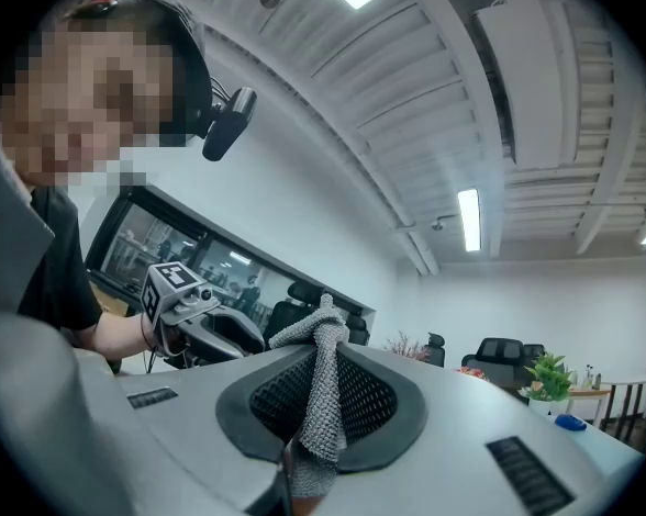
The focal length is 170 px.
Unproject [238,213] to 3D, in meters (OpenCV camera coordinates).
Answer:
(-0.828, -0.439, 1.517)

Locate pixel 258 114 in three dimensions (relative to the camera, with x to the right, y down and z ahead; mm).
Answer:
(-772, -1710, 1556)

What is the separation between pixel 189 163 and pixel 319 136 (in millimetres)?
1258

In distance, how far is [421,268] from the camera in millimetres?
3173

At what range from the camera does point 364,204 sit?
2.686m

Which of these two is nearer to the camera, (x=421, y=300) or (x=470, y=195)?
(x=470, y=195)

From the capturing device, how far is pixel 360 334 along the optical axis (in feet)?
7.850

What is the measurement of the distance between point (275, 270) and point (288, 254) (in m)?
0.291

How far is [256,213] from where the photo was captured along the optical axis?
1.633 m

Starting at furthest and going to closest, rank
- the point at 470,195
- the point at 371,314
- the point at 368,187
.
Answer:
the point at 371,314, the point at 368,187, the point at 470,195

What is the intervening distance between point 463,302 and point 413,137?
2947 millimetres

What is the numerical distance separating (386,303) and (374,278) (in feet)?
2.391

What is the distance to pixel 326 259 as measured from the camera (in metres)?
2.245

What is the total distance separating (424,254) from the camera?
266.9cm

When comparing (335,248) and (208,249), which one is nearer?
(208,249)

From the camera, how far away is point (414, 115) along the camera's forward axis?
4.441 ft

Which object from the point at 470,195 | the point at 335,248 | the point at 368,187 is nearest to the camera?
the point at 470,195

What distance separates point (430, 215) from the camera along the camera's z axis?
2583 millimetres

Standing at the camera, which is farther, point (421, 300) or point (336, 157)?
point (421, 300)

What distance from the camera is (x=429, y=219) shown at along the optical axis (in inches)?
104.50

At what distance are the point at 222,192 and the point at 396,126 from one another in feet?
6.685

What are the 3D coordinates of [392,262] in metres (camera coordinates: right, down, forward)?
(1.516, 0.107, 3.447)

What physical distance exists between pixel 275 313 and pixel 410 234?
2187mm
